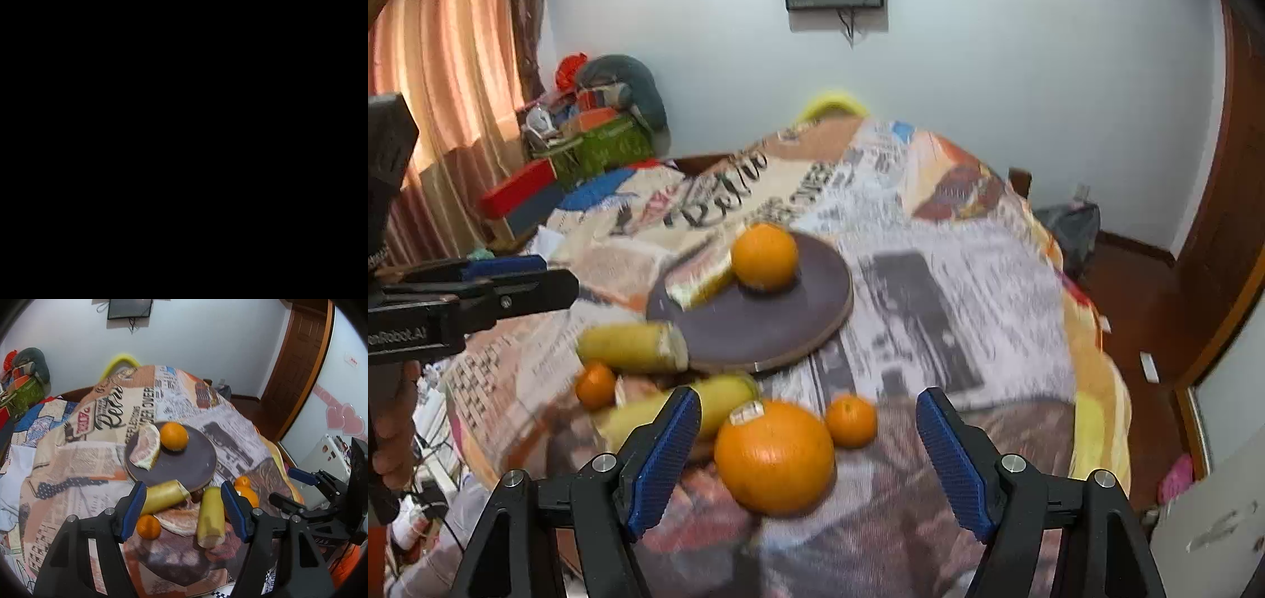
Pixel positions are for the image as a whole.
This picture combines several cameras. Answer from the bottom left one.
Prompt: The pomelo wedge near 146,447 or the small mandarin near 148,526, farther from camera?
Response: The more distant is the pomelo wedge.

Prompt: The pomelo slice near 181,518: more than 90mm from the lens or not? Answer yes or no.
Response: yes

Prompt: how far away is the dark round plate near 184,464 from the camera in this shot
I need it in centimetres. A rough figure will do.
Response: Roughly 30cm.

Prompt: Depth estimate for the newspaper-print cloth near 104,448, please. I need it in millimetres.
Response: 273mm or so.

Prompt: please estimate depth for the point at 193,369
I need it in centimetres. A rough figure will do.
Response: Estimated at 151cm.

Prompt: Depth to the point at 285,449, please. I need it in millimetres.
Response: 1227mm.

